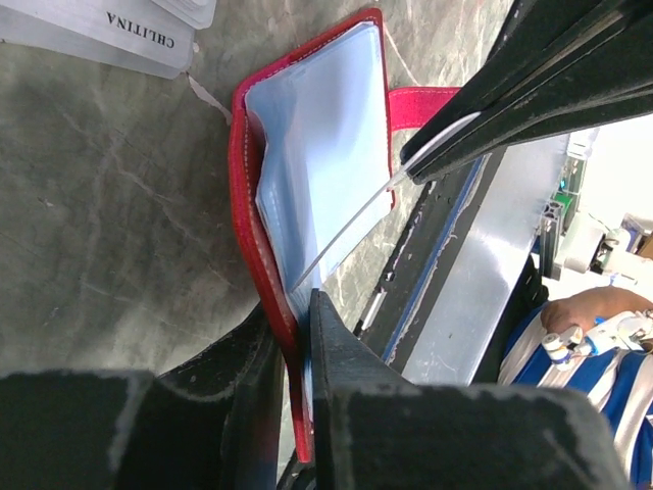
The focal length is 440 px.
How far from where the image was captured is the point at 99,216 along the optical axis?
120 mm

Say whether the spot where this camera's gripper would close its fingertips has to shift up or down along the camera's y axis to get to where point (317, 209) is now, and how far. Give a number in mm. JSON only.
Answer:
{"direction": "up", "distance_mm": 32}

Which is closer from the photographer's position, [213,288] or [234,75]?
[234,75]

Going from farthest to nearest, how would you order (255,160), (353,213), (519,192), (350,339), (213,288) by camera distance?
(519,192) → (353,213) → (213,288) → (255,160) → (350,339)

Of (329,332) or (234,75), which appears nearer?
(329,332)

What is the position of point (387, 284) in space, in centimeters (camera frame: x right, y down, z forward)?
(4.2, 2.7, 30.3)

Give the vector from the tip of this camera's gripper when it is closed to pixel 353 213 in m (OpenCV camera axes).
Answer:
(0.021, -0.032, 0.050)

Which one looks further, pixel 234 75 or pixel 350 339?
pixel 234 75

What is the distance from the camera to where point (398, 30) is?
0.675ft

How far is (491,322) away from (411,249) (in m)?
0.461

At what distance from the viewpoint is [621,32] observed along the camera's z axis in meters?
0.089

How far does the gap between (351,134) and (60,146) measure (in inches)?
4.40

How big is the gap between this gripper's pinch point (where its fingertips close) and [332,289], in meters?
0.095

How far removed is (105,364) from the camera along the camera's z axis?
0.138m

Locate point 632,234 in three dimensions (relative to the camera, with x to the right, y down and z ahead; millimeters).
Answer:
(1510, -53, 2180)

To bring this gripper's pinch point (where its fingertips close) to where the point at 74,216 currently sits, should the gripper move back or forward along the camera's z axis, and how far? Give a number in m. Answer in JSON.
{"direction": "back", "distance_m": 0.035}

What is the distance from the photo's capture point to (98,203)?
11.8cm

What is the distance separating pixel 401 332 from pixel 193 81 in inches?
10.47

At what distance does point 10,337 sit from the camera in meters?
0.111

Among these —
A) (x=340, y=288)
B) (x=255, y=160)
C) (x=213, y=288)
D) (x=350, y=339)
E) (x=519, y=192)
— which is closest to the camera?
(x=350, y=339)

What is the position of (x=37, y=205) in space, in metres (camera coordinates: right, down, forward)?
(-0.071, -0.010, 0.106)

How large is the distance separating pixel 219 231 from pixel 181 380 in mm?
91

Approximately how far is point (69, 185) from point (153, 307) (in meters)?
0.051

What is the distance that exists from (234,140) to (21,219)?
0.188 feet

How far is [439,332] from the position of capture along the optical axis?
448mm

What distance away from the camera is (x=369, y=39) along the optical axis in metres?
0.180

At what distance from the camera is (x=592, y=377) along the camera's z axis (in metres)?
0.871
